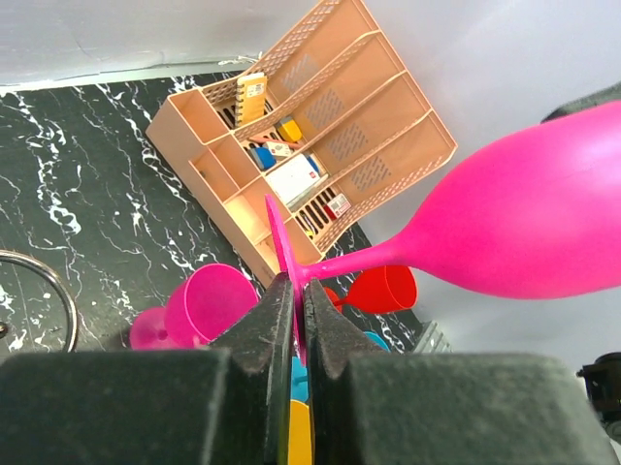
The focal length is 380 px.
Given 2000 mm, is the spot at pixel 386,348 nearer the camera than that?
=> yes
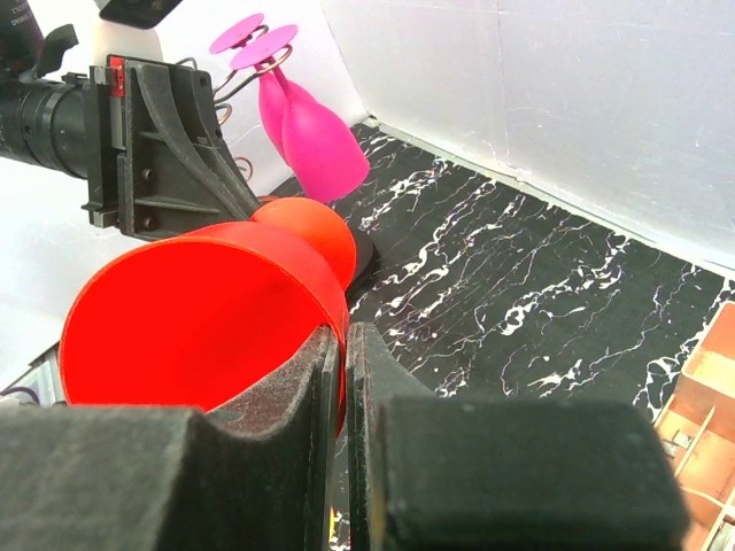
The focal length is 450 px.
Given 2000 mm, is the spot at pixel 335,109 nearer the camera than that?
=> yes
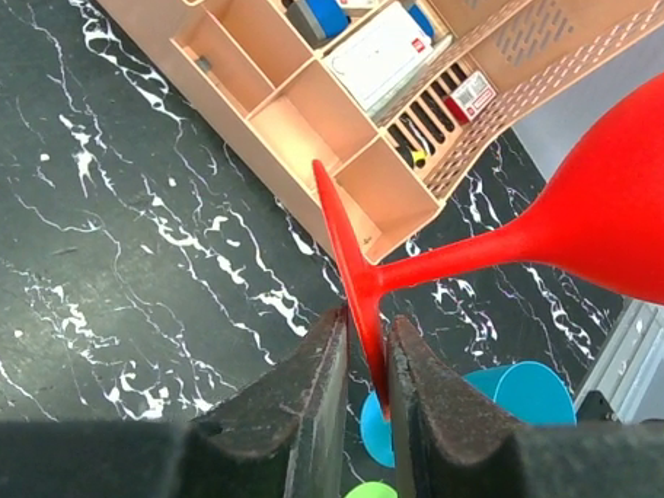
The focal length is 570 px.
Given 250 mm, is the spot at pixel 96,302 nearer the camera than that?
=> no
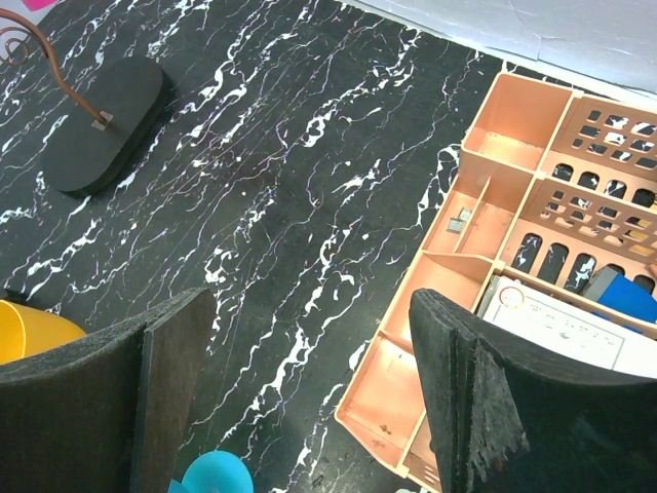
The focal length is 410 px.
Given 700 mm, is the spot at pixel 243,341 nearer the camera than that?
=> yes
